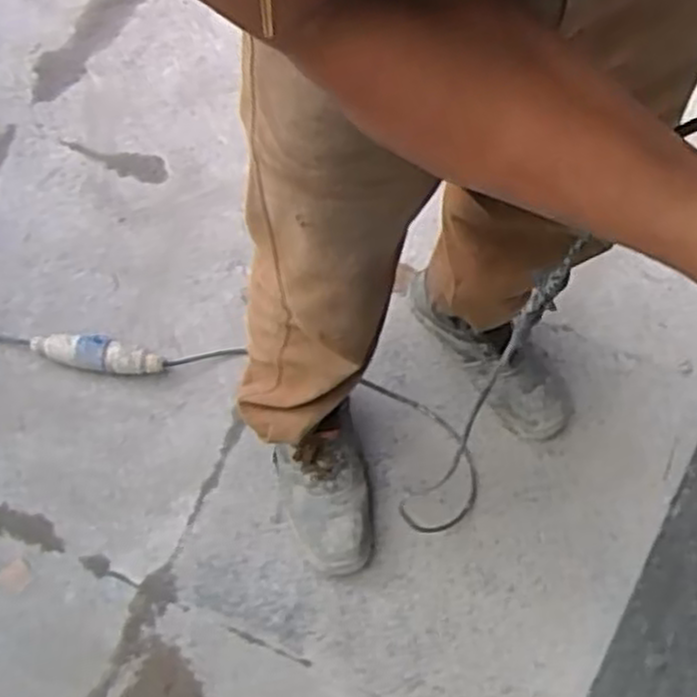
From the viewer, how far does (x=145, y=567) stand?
3.445ft

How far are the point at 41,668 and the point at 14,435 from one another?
31.9cm

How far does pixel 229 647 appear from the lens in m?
1.023

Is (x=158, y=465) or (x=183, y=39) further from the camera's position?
(x=183, y=39)

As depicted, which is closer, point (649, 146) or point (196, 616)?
point (649, 146)

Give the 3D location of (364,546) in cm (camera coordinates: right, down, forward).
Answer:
(2.1, 26.0, 102.7)

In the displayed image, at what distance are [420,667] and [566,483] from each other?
321mm

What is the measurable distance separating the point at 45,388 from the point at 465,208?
26.59 inches

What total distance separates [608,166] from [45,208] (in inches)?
44.44

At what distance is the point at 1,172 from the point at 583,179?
1190mm

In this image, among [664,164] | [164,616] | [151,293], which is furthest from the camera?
[151,293]

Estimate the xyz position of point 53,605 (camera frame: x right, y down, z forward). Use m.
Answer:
(-0.393, 0.342, 1.037)

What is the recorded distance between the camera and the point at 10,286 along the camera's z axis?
119.9 centimetres

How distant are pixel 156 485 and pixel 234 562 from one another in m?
0.157

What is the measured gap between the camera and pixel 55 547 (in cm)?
106.3

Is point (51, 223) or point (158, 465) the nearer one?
point (158, 465)

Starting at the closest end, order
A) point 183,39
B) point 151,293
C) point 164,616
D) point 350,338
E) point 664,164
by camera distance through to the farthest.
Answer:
1. point 664,164
2. point 350,338
3. point 164,616
4. point 151,293
5. point 183,39

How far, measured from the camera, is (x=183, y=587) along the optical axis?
3.420 ft

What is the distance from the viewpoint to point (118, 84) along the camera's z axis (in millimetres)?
1349

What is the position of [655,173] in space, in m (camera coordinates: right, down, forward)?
(0.119, -0.068, 0.301)

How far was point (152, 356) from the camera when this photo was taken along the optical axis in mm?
1142

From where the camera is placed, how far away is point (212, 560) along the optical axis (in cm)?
104.3

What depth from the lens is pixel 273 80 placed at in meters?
0.508
